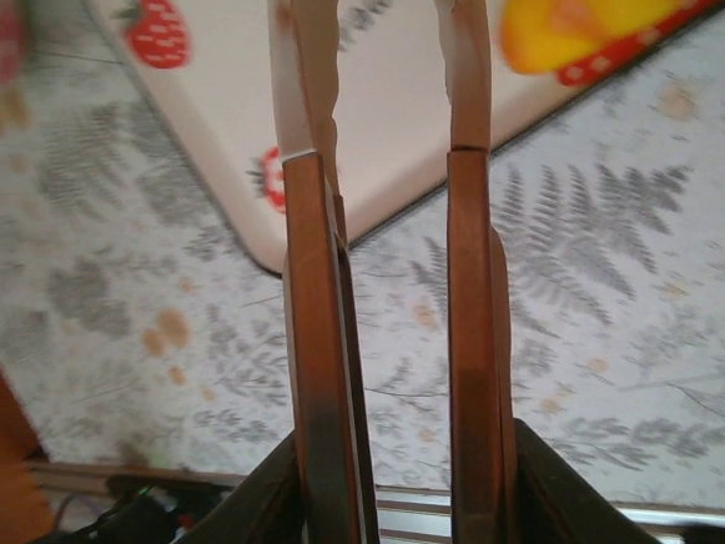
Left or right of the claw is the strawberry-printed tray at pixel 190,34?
Left.

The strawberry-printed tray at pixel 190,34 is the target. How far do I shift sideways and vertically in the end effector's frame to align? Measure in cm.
Left by 13.8cm, up by 7.4cm.

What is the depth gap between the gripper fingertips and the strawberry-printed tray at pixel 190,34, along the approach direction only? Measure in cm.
Around 27.9cm.

